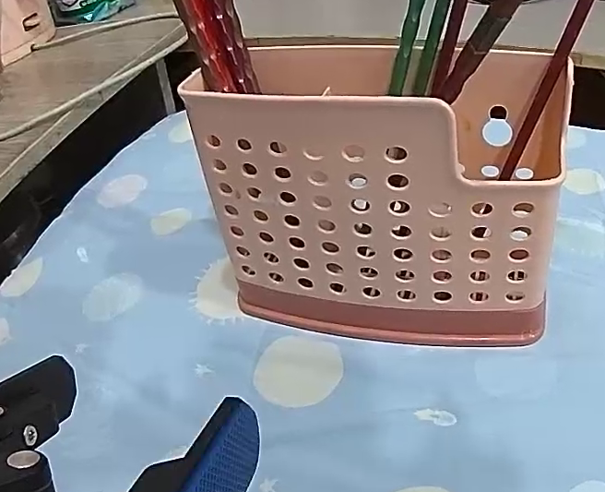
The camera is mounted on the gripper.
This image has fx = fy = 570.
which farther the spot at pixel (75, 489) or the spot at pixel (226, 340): The spot at pixel (226, 340)
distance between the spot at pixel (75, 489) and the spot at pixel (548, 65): 33.2 centimetres
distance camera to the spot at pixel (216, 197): 30.6 centimetres
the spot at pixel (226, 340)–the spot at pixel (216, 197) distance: 8.8 centimetres
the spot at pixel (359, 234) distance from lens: 27.9 centimetres
